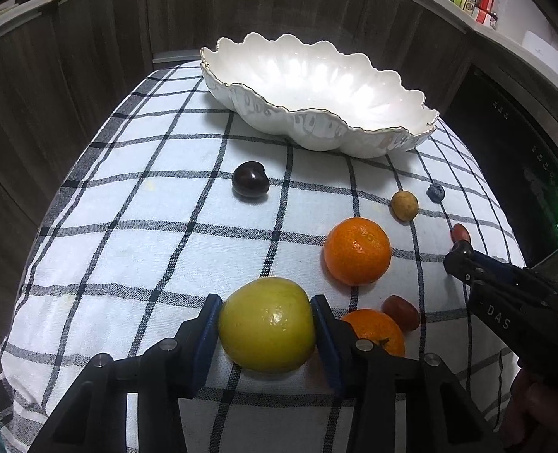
The distance between the lens and the spot at (255, 132) is 22.8 cm.
The picture puts the spot at (158, 247) at a depth of 14.5 cm.
A string stretched from the spot at (413, 99) to the spot at (310, 308) would measure 31.4 cm.
The distance from the camera to the spot at (393, 217) is 19.6 cm.
The vector from the spot at (116, 200) to the spot at (393, 217) has a length of 23.7 cm.
In this image, the depth of the spot at (413, 99) is roughly 25.5 cm.
